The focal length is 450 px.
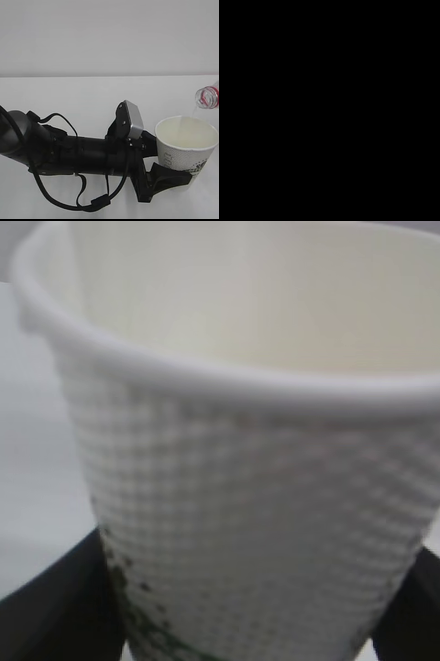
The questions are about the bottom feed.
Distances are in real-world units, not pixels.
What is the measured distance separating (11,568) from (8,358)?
23.1 centimetres

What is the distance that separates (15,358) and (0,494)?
176mm

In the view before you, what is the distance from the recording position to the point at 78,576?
78 millimetres

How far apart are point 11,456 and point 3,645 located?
26.2 cm

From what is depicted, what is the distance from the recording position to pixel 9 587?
0.738 feet

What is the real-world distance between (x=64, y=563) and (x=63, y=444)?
251 mm

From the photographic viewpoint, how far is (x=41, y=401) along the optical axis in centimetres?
35.9

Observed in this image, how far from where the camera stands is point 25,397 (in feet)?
1.177

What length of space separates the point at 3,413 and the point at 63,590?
298 millimetres

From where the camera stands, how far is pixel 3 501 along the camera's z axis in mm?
270

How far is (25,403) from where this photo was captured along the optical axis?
352mm

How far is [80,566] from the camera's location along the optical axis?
0.081m

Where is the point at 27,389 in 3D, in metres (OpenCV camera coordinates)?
(-0.153, -0.042, 0.369)

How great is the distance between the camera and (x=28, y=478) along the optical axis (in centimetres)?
28.8

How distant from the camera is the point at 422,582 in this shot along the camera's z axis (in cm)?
7.5

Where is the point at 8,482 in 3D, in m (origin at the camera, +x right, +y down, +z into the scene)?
(-0.128, 0.025, 0.283)

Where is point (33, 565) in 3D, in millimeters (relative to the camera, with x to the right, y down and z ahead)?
(-95, 63, 238)
